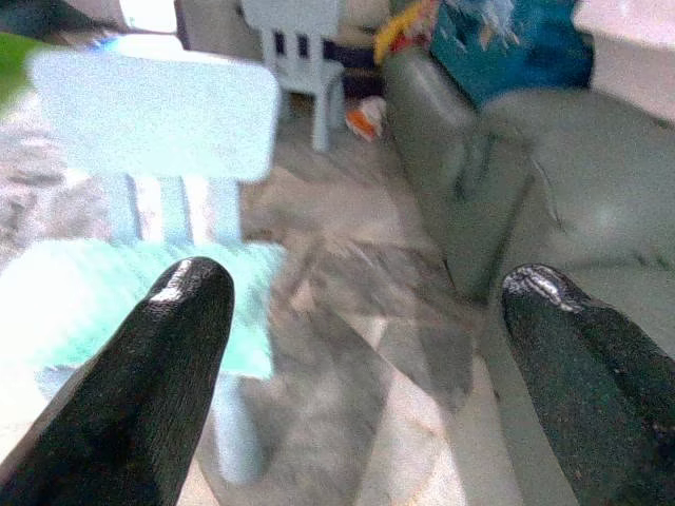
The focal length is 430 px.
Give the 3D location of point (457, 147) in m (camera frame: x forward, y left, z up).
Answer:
(1.002, -0.268, 0.247)

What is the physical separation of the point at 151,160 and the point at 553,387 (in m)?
0.721

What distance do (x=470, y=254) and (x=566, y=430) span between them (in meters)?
0.988

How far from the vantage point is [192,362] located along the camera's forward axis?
7.6cm

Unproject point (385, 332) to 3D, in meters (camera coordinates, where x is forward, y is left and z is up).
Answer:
(1.072, -0.107, -0.199)

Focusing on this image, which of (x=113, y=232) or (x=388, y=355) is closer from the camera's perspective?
(x=113, y=232)

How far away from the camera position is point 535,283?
3.75 inches

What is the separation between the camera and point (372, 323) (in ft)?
3.587

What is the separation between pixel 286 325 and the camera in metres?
1.066

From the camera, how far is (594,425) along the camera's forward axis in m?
0.070

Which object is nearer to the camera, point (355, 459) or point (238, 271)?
point (238, 271)

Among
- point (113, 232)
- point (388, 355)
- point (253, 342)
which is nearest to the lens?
point (253, 342)

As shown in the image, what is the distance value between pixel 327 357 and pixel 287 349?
97 millimetres

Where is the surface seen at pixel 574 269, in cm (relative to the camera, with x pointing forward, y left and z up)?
(61.3, -33.2, -2.4)

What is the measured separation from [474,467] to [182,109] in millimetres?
839

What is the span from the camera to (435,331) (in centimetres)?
108.8

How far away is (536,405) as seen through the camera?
0.089 m

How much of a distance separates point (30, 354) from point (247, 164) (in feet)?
1.319

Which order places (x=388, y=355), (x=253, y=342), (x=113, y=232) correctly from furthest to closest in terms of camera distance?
(x=388, y=355) > (x=113, y=232) > (x=253, y=342)

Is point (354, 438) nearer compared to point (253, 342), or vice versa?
point (253, 342)

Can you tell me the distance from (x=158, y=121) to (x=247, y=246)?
0.240 m

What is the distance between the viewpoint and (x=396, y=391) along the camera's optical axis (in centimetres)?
95.1

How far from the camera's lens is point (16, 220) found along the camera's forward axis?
129.2 cm
